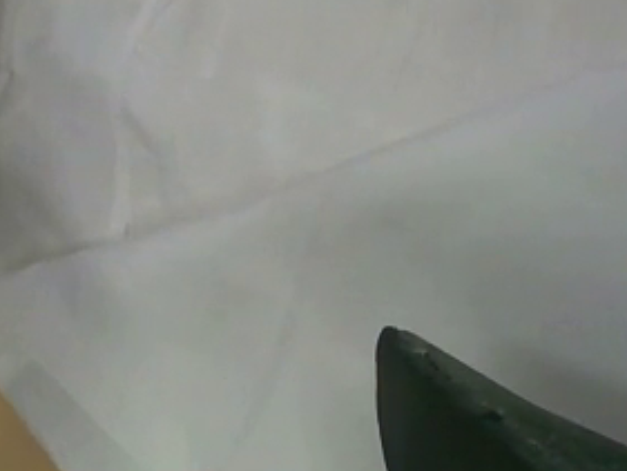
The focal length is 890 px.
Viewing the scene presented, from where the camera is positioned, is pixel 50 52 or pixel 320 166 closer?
pixel 320 166

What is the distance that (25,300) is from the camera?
347 mm

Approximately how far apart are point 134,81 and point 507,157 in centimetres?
15.3

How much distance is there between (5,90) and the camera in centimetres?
38.0

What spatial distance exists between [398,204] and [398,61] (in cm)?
3.3

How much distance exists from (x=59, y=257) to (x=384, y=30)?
0.579 ft

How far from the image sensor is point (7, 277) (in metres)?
0.363

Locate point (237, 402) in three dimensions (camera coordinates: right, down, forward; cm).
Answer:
(-2.1, 4.6, 24.3)

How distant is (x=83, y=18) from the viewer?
32.6 cm

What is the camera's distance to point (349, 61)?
0.217 metres

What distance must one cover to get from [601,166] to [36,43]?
261 mm

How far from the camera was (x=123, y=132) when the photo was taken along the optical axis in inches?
11.77

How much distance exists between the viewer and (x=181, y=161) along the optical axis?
0.884 ft

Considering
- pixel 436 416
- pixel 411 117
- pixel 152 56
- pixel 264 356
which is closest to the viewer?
pixel 436 416

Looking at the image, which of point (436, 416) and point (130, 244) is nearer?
point (436, 416)

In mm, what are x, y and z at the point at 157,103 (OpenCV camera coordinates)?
(-51, -43, 283)

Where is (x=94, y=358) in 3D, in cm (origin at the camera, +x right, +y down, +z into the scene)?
(-7.7, 4.4, 30.5)

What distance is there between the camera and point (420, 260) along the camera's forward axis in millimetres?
196

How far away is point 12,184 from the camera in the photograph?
37.1 cm

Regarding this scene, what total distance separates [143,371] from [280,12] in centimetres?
12.1

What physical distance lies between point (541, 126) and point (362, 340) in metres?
0.064

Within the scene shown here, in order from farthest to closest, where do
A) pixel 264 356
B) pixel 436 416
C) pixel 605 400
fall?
pixel 264 356
pixel 605 400
pixel 436 416

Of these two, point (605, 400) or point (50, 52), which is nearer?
point (605, 400)
